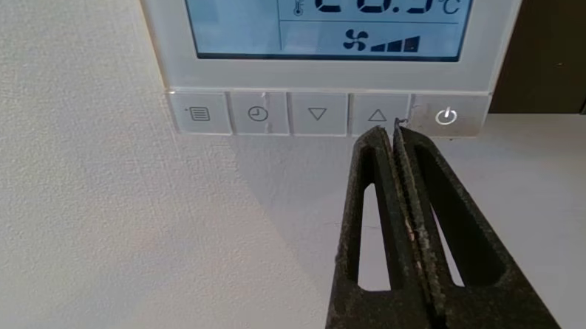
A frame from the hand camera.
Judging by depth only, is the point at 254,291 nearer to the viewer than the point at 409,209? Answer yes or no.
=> no
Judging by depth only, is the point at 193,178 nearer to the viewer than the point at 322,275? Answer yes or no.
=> yes
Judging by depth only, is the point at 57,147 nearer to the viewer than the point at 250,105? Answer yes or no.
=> no
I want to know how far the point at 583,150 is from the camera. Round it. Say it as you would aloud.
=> sixteen centimetres
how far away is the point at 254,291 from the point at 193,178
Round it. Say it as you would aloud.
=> eight centimetres
